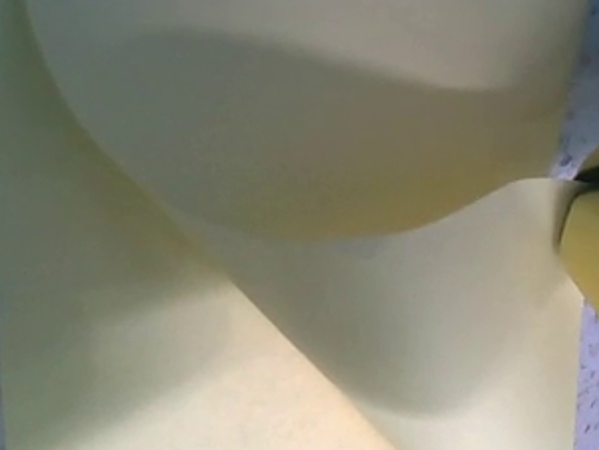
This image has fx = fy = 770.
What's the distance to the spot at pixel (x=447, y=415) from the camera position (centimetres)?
13.1 centimetres
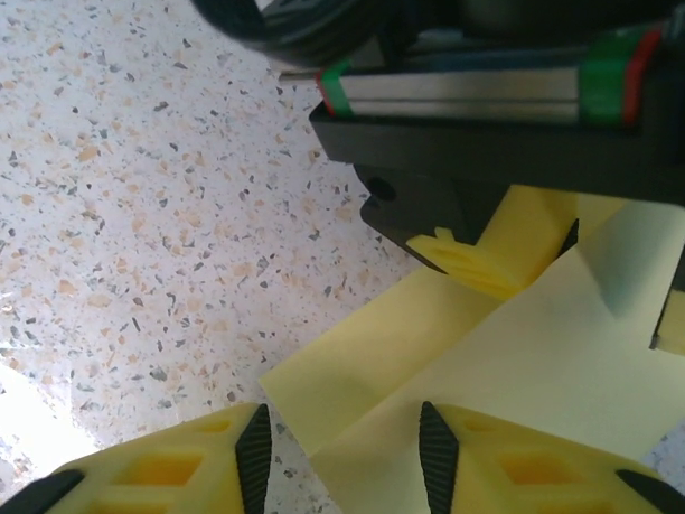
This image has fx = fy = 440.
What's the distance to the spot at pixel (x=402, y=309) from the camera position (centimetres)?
13.3 centimetres
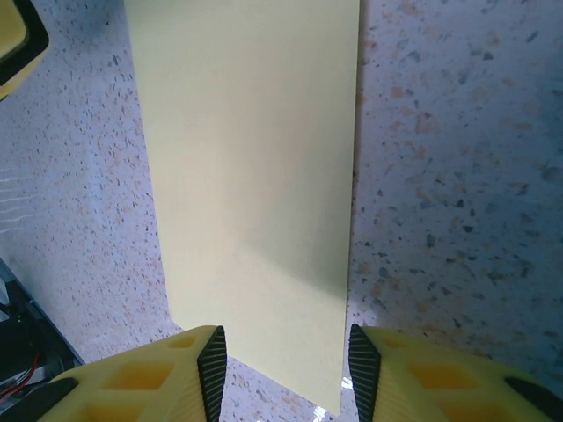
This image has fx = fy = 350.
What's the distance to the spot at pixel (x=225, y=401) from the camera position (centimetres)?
16.3 centimetres
